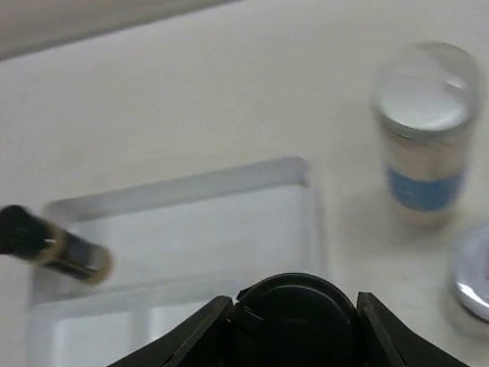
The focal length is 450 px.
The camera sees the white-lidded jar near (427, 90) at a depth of two hundred thirty-eight millimetres.
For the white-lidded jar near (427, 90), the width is fifty-six millimetres.
